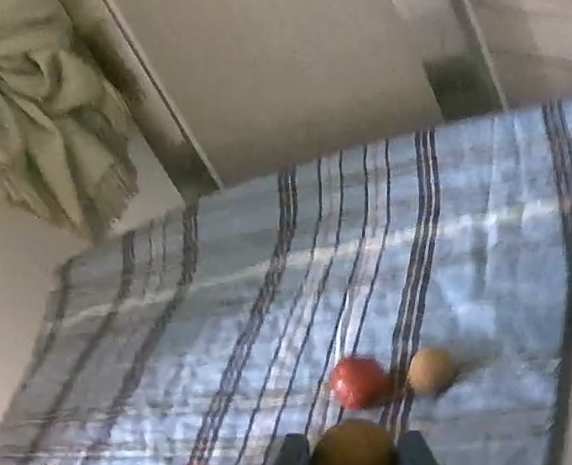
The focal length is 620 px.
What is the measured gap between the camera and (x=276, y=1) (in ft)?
1.96

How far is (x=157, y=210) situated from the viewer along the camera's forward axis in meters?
0.75

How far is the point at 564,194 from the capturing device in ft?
1.31

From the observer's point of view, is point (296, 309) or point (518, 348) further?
point (296, 309)

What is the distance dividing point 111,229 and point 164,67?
7.83 inches

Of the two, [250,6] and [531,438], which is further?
[250,6]

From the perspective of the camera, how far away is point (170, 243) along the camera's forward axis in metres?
0.60

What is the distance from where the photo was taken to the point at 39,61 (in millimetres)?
622

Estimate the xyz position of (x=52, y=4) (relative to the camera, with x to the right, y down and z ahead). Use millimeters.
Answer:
(-262, -256, 631)

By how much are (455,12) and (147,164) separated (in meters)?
0.39

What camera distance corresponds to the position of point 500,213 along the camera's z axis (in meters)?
0.42

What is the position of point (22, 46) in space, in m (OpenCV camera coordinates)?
(-0.285, -0.203, 0.611)

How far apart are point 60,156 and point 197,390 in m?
0.35

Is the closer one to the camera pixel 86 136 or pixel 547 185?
pixel 547 185

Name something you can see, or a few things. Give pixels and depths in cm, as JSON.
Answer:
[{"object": "brown fruit", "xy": [354, 462], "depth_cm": 12.7}]

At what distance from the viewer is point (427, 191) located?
47.9 cm

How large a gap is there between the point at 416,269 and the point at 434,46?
25.7 centimetres

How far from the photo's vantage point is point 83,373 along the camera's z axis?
524mm
